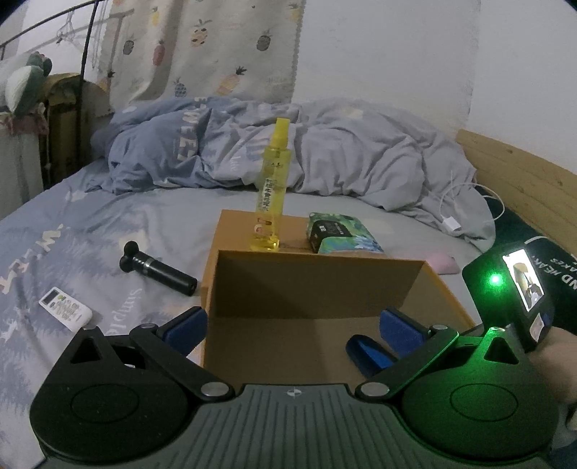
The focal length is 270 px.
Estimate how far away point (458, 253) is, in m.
0.695
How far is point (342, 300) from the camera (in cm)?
37.0
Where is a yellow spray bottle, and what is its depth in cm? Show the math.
Location: (277, 155)
Endpoints: (259, 183), (286, 186)
Span in the image = √((286 − 259)² + (186 − 183)²) = 27 px
True span ≈ 3.9 cm
Depth = focal length × true span / span in the image = 270 × 3.9 / 27 = 39.0 cm
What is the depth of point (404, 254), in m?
0.627
